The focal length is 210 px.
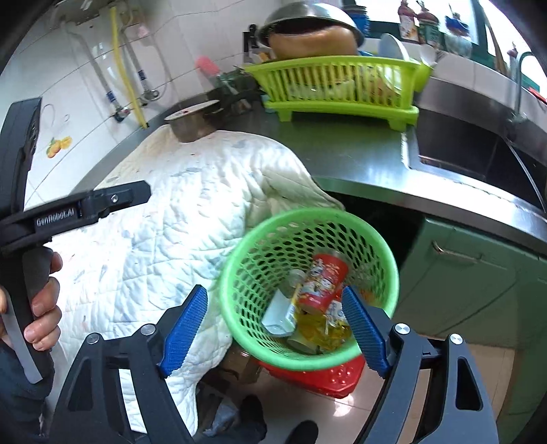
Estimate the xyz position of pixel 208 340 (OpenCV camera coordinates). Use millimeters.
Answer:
(-120, 200, 340)

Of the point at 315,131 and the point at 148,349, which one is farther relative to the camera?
the point at 315,131

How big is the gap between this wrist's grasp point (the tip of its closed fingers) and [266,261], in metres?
0.283

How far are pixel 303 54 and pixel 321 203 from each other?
342 millimetres

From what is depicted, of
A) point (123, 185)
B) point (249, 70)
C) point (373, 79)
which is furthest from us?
point (249, 70)

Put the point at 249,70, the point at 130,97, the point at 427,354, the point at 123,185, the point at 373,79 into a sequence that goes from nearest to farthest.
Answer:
the point at 427,354
the point at 123,185
the point at 373,79
the point at 249,70
the point at 130,97

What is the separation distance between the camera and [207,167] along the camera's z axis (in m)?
0.429

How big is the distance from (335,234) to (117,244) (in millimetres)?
438

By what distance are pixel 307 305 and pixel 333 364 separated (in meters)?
0.148

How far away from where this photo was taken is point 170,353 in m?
0.067

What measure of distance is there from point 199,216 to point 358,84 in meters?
0.422

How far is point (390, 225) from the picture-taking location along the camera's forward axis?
372mm

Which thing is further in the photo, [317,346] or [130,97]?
[130,97]

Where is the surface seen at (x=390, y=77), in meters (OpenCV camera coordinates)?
(0.242, -0.319, 0.294)

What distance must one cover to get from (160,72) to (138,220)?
64.0 centimetres

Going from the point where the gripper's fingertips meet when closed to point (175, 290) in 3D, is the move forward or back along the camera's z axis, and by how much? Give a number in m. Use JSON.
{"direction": "forward", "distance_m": 0.144}

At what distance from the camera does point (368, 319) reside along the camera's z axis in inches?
3.22

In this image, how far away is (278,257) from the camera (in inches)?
16.79

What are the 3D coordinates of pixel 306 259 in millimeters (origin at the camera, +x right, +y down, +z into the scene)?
(74, 59, 457)

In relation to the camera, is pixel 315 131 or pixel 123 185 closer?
pixel 123 185

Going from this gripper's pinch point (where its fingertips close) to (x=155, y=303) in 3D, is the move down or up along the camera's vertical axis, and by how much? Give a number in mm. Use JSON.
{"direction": "down", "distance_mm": 64}

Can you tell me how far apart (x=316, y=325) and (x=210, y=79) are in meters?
0.845

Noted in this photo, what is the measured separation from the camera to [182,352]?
0.254 ft

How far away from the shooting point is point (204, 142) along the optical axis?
1.784 feet

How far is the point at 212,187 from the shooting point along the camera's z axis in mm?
367

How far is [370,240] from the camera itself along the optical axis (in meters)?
0.315

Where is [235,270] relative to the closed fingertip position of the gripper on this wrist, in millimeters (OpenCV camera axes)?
(-64, 27, 213)
